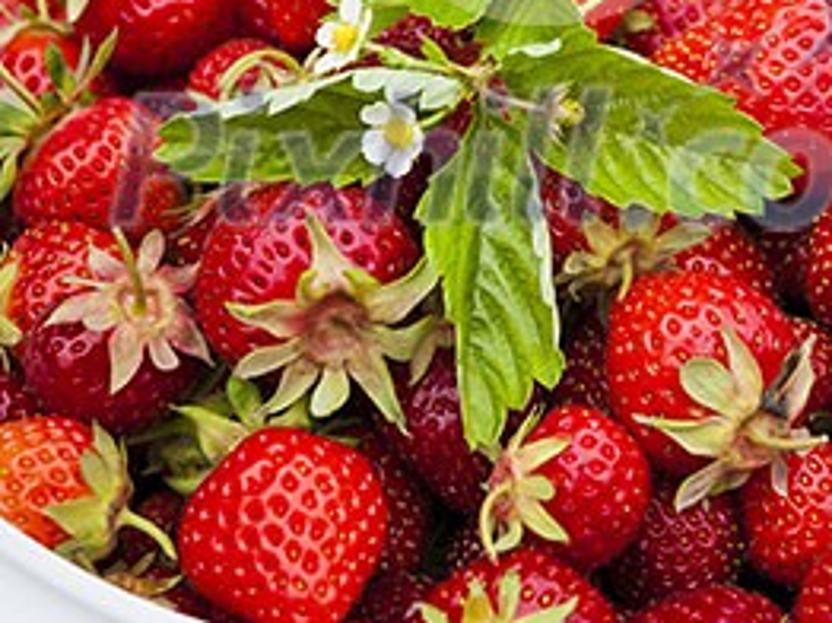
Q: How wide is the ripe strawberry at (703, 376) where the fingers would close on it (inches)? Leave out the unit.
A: 1.2
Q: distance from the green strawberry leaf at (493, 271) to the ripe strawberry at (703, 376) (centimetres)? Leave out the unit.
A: 3.8
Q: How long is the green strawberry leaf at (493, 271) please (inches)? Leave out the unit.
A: 2.1
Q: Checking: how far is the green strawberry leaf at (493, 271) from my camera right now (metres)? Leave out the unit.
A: 0.517
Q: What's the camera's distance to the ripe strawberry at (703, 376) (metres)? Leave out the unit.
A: 0.511
